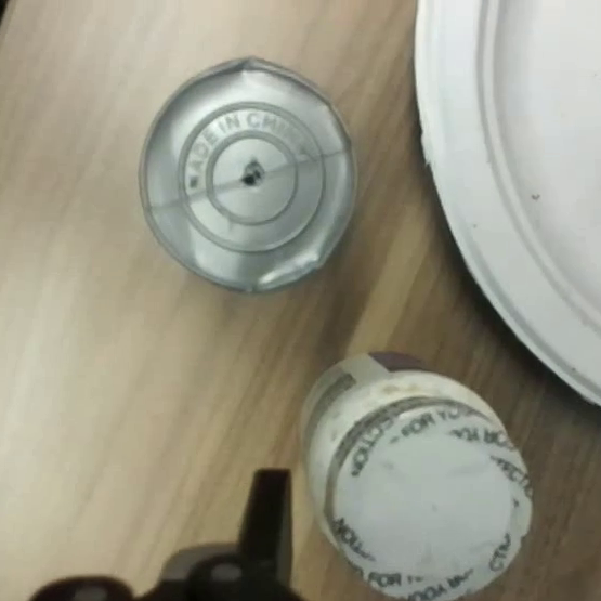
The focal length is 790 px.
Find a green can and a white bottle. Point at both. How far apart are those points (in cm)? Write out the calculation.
Green can: at (249, 178), depth ≈ 16.0 cm
White bottle: at (427, 507), depth ≈ 15.2 cm
Offset in the image plane ≈ 7.4 cm
Depth offset = 16.0 - 15.2 = 0.8 cm
Distance = sqrt(offset in the image plane^2 + depth offset^2) = sqrt(7.4^2 + 0.8^2) = 7.4 cm
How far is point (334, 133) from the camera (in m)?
0.161
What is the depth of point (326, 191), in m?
0.162
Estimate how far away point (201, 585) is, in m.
0.114
